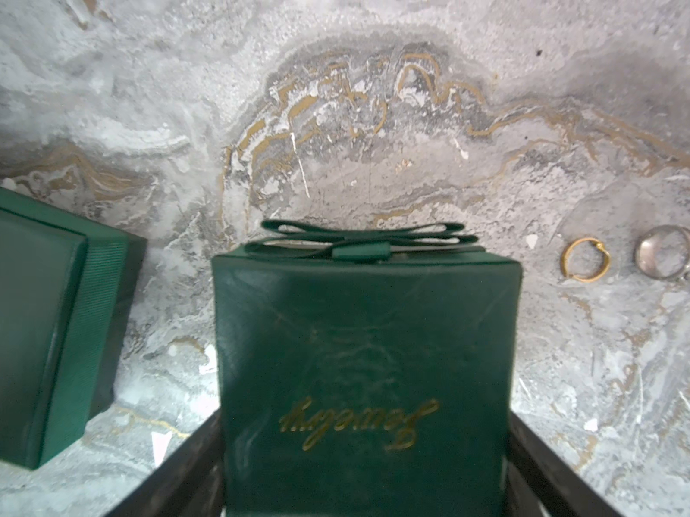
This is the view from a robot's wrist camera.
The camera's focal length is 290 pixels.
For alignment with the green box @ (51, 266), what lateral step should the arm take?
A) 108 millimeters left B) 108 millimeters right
A
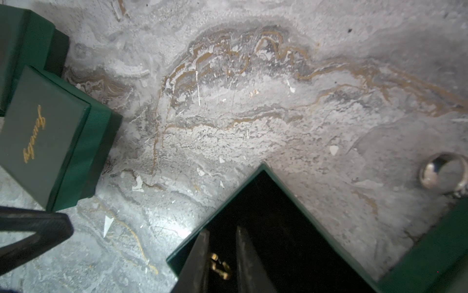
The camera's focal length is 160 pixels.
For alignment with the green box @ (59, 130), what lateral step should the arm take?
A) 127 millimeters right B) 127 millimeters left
B
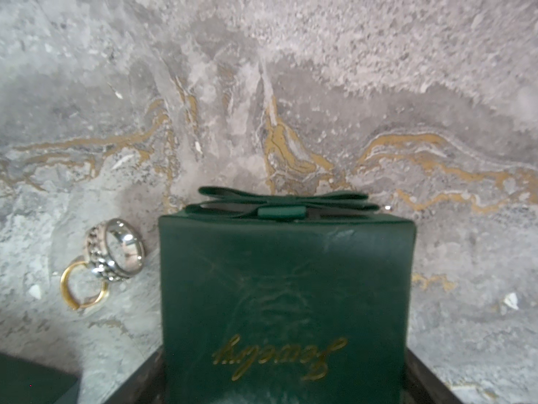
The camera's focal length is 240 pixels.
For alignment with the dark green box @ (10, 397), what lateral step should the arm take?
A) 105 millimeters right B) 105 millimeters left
B
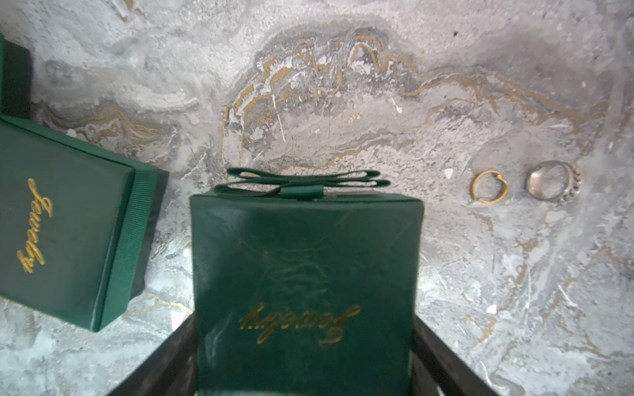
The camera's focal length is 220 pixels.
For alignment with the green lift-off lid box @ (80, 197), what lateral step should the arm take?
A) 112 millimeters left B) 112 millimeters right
A
